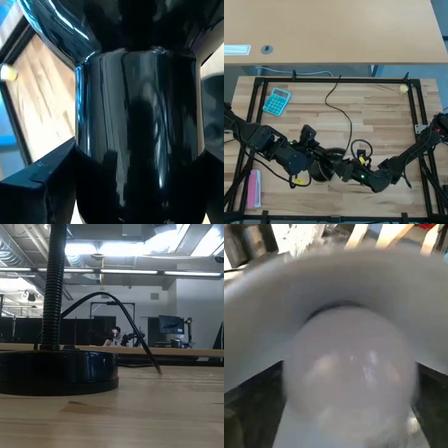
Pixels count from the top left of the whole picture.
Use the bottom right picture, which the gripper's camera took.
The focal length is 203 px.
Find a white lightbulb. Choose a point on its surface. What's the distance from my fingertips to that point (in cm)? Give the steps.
Where the fingertips would meet: at (349, 368), depth ≈ 10.9 cm
White lightbulb: at (348, 367), depth ≈ 8.7 cm
Ahead = object depth - fingertip depth = 8.7 - 10.9 = -2.2 cm
Right of the fingertips ≈ -0.3 cm
Down from the fingertips ≈ -0.4 cm
Straight-line distance = sqrt(ahead^2 + right^2 + down^2) = sqrt((-2.2)^2 + (-0.3)^2 + (-0.4)^2) = 2.3 cm
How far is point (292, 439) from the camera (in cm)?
10.1
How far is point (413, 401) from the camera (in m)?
0.093
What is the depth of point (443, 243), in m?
0.553
